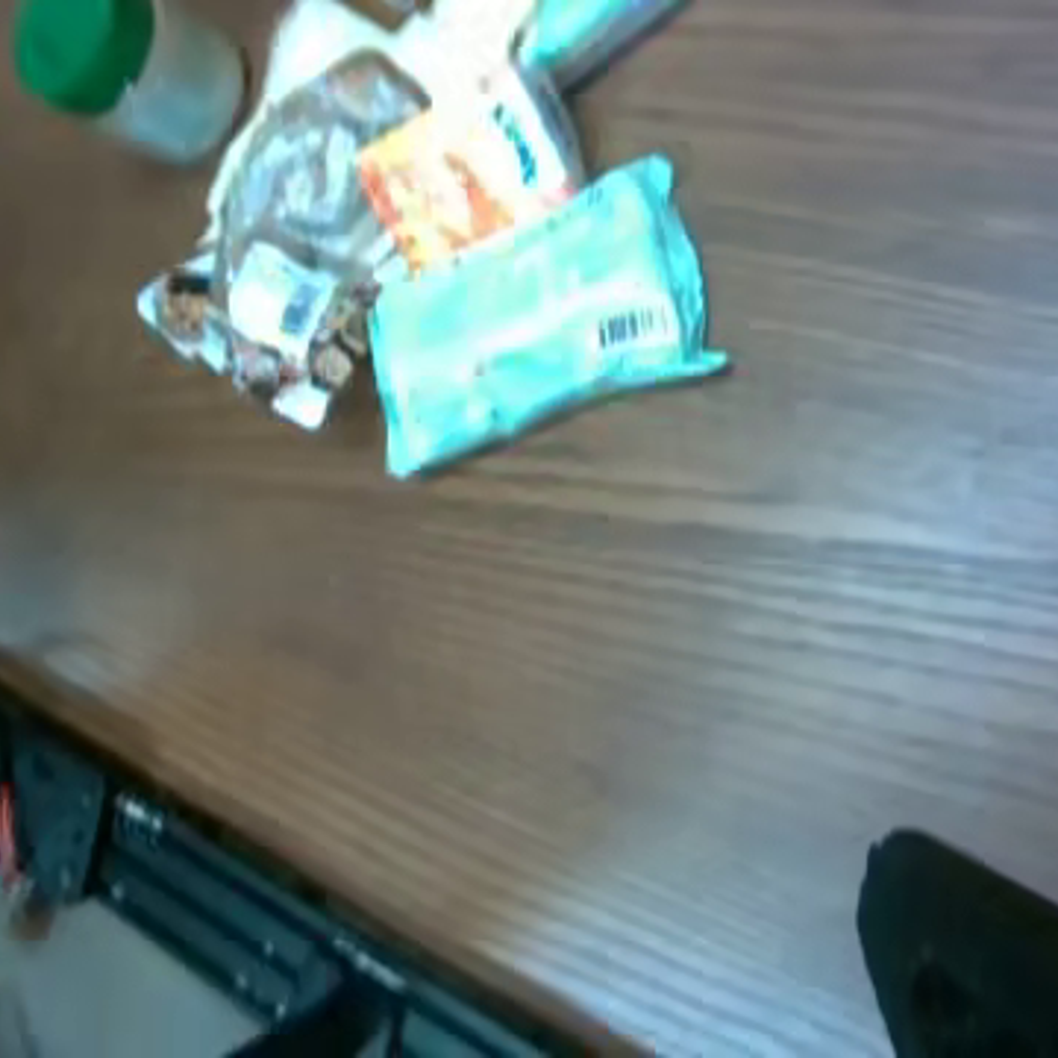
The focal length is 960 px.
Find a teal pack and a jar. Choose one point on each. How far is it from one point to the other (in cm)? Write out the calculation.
Teal pack: at (548, 324), depth ~ 33.4 cm
Jar: at (121, 60), depth ~ 40.0 cm
Difference across the image ~ 21.1 cm
Depth difference = 40.0 - 33.4 = 6.6 cm
Total distance = sqrt(difference across the image**2 + depth difference**2) = sqrt(21.1**2 + 6.6**2) = 22.1 cm
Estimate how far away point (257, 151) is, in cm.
40.6
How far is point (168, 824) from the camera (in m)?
0.42
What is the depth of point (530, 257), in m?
0.34
